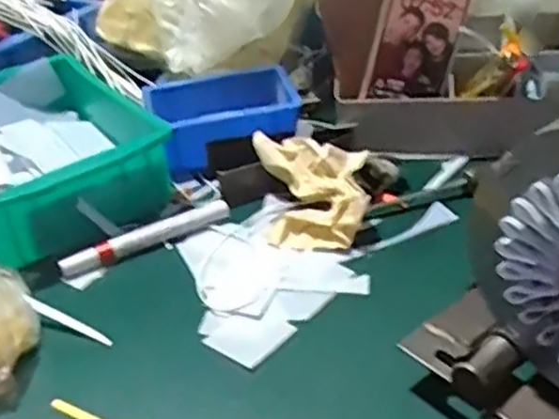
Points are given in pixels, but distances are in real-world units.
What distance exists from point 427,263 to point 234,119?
22.8 cm

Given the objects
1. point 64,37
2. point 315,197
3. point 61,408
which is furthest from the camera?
point 64,37

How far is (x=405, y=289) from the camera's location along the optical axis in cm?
50.9

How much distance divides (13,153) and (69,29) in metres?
0.162

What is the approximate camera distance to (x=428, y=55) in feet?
2.049

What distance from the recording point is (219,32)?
0.657 meters

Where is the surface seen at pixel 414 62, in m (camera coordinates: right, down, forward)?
(0.121, -0.132, 0.625)

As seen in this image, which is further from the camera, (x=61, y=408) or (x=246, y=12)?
(x=246, y=12)

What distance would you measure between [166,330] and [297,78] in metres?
0.339

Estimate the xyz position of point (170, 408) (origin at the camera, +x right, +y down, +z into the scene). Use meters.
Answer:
(-0.070, 0.128, 0.441)

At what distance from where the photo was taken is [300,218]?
0.553 meters

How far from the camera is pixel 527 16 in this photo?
64.1cm

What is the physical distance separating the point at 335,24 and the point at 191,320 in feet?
0.957

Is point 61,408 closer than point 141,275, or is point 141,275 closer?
point 61,408

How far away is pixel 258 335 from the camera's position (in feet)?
1.549

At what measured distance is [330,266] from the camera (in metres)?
0.529

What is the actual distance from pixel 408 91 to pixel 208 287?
266 millimetres

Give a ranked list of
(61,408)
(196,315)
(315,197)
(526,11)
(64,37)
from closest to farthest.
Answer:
1. (61,408)
2. (196,315)
3. (315,197)
4. (526,11)
5. (64,37)

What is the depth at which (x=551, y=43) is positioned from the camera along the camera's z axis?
2.123ft

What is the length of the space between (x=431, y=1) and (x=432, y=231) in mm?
204

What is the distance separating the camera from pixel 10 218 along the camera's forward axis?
515 millimetres

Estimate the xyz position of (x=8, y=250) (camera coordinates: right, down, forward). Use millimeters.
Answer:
(-214, 32, 538)

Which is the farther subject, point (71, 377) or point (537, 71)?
point (537, 71)
